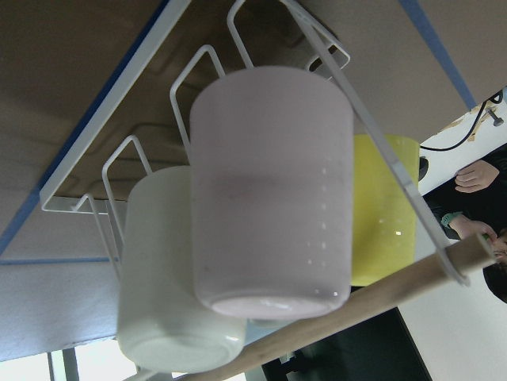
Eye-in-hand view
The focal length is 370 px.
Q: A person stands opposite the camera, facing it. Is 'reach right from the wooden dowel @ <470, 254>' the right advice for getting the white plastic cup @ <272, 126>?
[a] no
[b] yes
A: b
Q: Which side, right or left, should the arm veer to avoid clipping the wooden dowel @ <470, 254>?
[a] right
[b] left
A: b
